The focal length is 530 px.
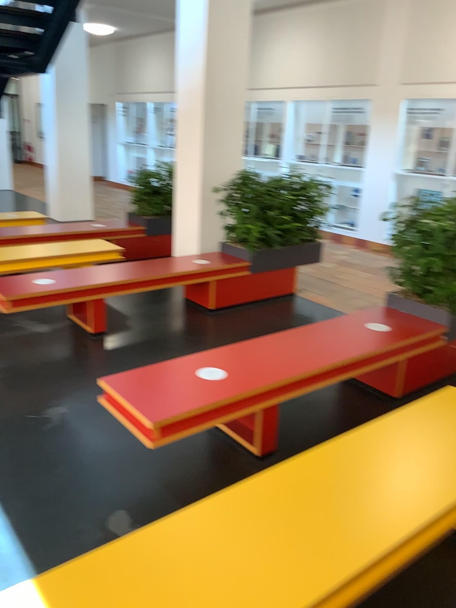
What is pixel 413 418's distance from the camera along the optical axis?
2337 mm

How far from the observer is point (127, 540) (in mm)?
1571

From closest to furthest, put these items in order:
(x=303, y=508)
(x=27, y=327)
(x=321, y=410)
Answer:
(x=303, y=508) < (x=321, y=410) < (x=27, y=327)

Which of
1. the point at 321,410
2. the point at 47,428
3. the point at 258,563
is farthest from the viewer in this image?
the point at 321,410

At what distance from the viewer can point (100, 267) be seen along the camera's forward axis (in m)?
4.59

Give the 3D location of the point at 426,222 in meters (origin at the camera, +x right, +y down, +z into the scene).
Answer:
(1.26, -0.52, 3.38)

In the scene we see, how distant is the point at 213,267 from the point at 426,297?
191cm

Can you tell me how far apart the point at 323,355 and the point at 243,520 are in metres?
1.44

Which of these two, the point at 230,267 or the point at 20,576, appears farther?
the point at 230,267

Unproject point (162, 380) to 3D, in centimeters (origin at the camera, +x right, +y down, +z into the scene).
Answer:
(-32, 37, 261)

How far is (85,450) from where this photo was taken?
2.75 m

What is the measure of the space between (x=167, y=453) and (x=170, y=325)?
70.5 inches

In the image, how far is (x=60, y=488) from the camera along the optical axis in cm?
246

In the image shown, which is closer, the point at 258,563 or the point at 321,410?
the point at 258,563

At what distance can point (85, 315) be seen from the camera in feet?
14.0

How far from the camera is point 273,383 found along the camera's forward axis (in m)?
2.65

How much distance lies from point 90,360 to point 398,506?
2591mm

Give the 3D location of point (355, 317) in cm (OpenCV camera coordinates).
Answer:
(87, 9, 361)

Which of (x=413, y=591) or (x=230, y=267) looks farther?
(x=230, y=267)

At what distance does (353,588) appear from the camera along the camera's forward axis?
1.51 meters

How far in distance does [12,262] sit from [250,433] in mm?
3001

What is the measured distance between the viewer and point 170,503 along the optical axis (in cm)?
237

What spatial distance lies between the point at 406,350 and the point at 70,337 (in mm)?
2515
